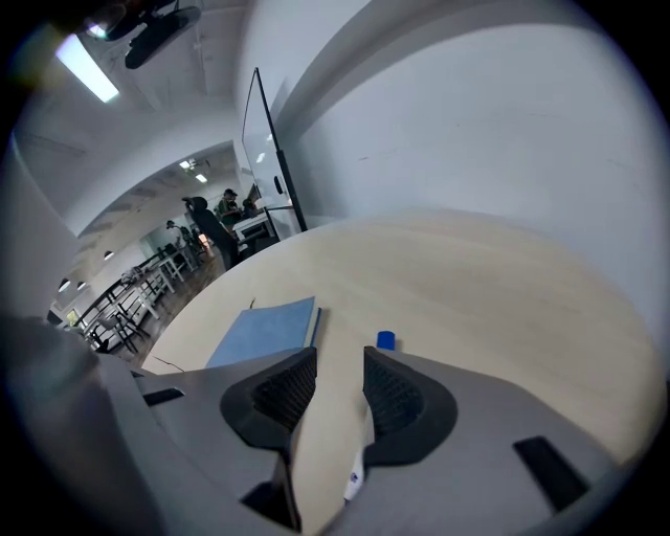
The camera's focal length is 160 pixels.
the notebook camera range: 7.5 inches
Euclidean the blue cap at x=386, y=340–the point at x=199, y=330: 13.5 inches
